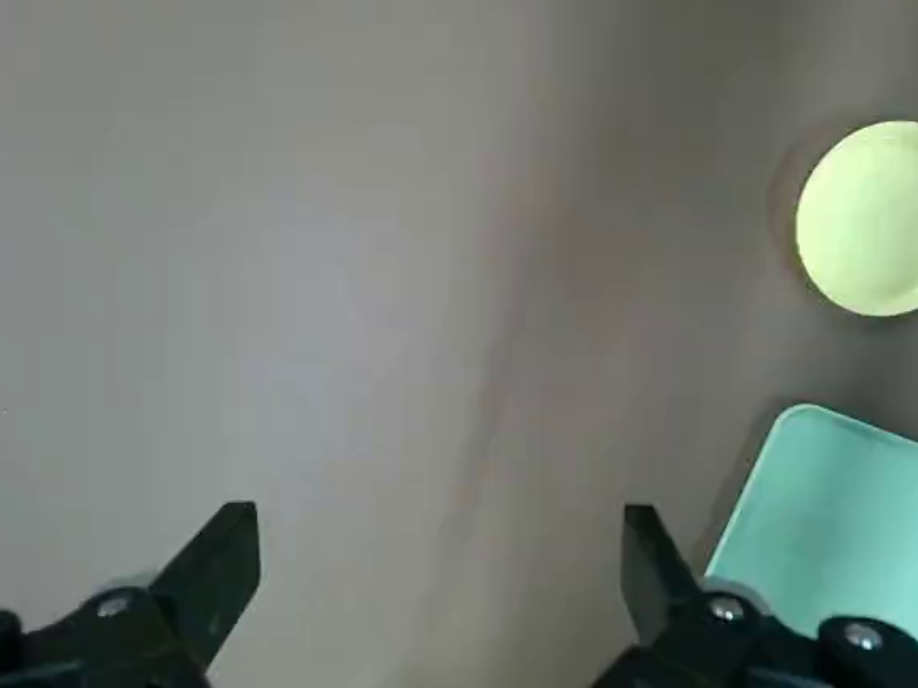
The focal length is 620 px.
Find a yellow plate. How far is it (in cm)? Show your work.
Pixel: (891, 209)
Opposite edges: (890, 122), (890, 315)
Apparent size = 315 − 122 = 193 px
Physical size ≈ 18.7 cm
Distance = focal length × physical size ÷ apparent size = 620 × 18.7 ÷ 193 = 60.1 cm
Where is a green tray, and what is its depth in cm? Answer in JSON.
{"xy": [854, 519], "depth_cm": 65.2}
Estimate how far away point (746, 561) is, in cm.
65.2
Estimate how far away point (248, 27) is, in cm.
55.4
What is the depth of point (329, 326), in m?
0.596
